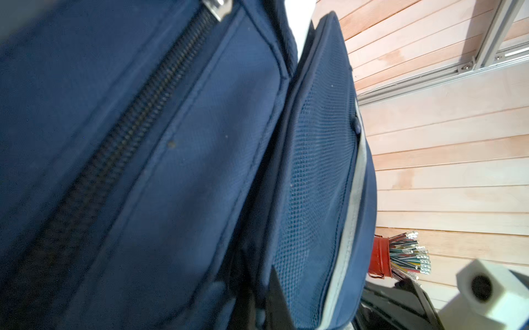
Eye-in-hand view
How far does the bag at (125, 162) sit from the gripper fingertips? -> I'd put it at 7.7cm.
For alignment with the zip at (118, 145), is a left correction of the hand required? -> Yes.
